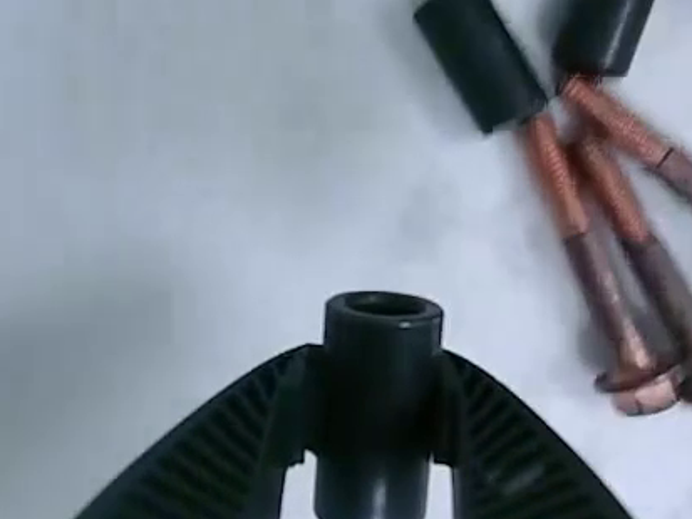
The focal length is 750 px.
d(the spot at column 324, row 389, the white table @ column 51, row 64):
0.107 m
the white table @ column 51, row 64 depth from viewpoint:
0.183 m
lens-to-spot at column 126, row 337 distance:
0.185 m
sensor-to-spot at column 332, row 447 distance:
0.132 m
